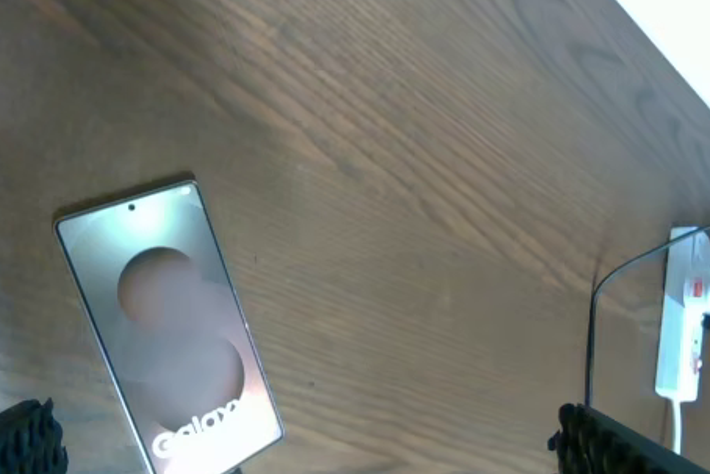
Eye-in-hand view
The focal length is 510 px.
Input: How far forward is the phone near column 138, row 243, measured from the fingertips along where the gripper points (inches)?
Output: 6.7 inches
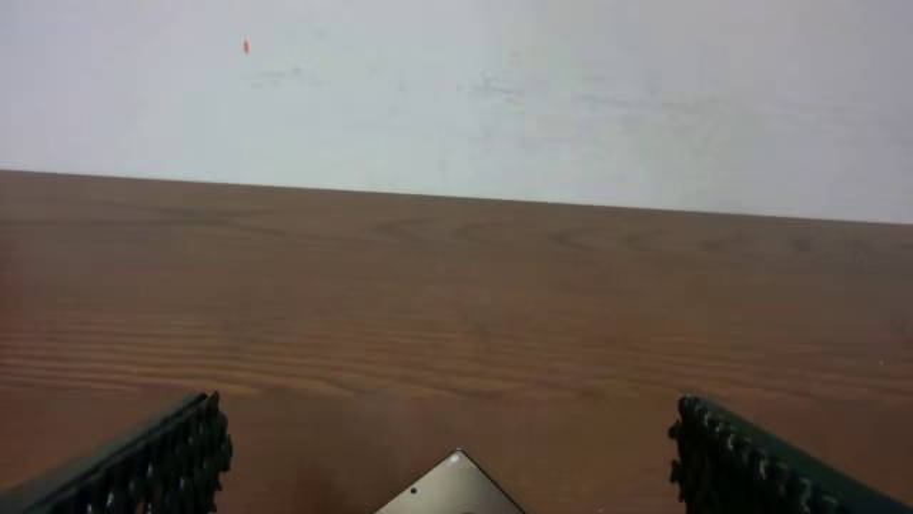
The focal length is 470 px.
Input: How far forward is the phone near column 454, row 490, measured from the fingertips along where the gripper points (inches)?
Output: 4.0 inches
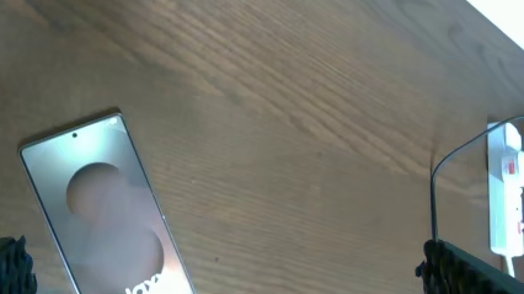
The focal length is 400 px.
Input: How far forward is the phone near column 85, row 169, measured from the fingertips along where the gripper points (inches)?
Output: 6.9 inches
